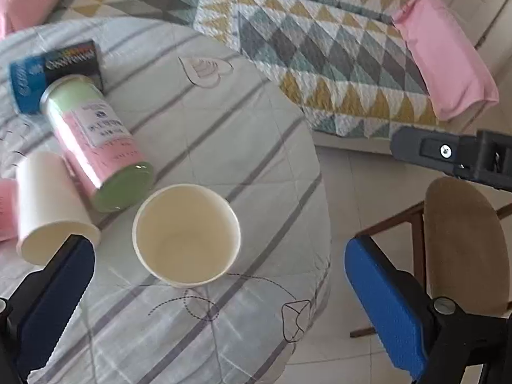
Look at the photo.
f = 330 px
Prompt: If the pink-and-green canister at pixel (97,142) and the cream paper cup swapped places, would the pink-and-green canister at pixel (97,142) end up farther left in the picture?
Response: No.

Prompt: If you rotated this photo by 180 degrees, would the dark blue canister at pixel (55,73) be the higher of the two, compared with the pink-and-green canister at pixel (97,142)?
Response: No.

Prompt: If the robot was trying to centre the dark blue canister at pixel (55,73), did its aim overshoot to the left?
Response: No.

Prompt: From the camera's view, to catch the pink-and-green canister at pixel (97,142) before it topples sideways into the cream paper cup, put the support on its left or right side?
Response: Right.

Prompt: Should a person facing the camera turn right to look at the dark blue canister at pixel (55,73)?
Response: Yes.

